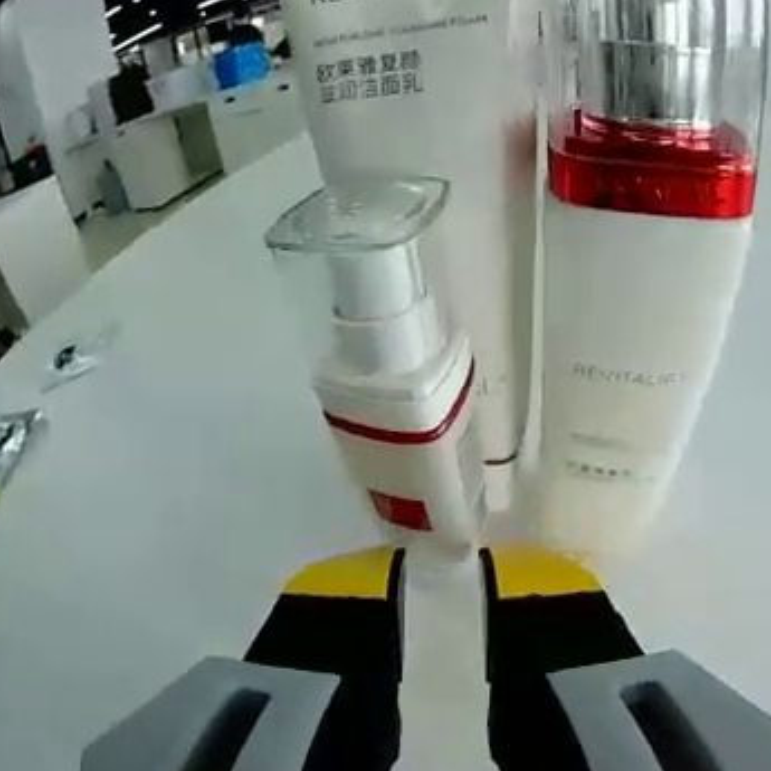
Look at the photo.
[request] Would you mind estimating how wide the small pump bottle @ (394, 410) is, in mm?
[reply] 30
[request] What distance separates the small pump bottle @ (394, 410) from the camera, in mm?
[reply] 86
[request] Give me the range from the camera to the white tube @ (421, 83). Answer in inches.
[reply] 3.1
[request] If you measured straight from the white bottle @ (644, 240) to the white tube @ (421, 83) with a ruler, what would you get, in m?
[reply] 0.049
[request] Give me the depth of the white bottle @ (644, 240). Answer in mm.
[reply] 71
